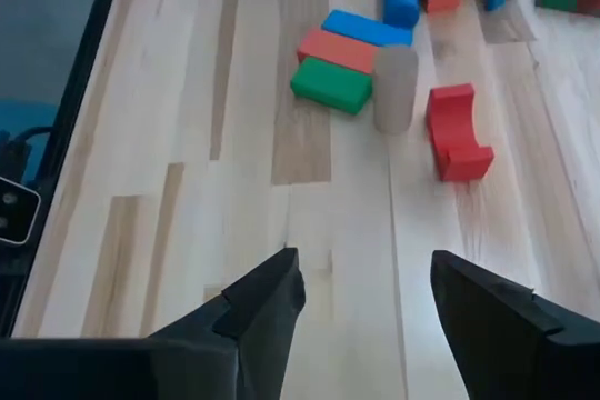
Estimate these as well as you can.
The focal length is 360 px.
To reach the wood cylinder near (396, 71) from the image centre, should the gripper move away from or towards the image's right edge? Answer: towards
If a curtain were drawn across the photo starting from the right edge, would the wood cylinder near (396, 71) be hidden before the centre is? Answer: yes
